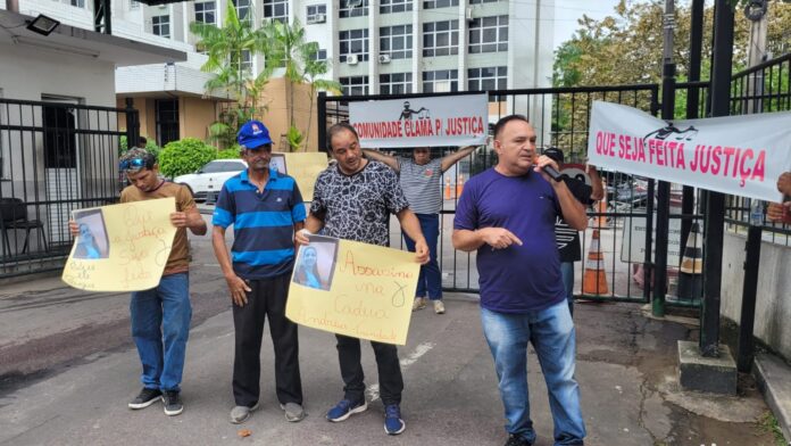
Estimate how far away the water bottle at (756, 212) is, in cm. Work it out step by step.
Opposite edges: (758, 200), (756, 226)
Actual size ≈ 21.5 cm
Size in the image = √((758 − 756)² + (226 − 200)²) = 26 px
Focal length ≈ 590 px
Depth = focal length × actual size / size in the image = 590 × 21.5 / 26 = 487.9 cm
